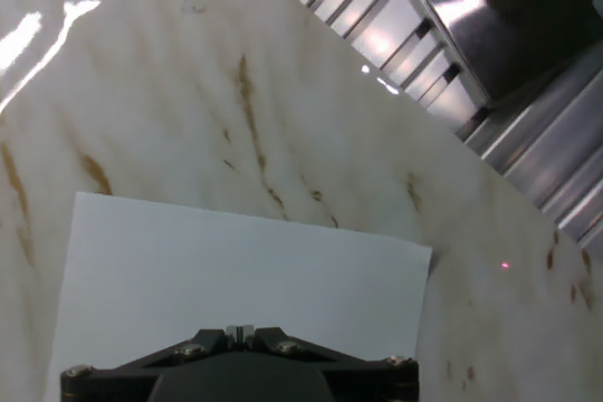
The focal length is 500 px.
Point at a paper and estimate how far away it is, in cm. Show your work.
Position in the image: (180, 269)
Edges: (60, 296), (414, 346)
Size in the image = √((414 - 60)² + (346 - 296)²) = 358 px
True size ≈ 29.2 cm
Depth = focal length · true size / size in the image = 500 · 29.2 / 358 = 40.8 cm
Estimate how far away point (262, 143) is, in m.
0.412
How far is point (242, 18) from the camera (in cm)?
41.4
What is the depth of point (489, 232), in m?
0.395
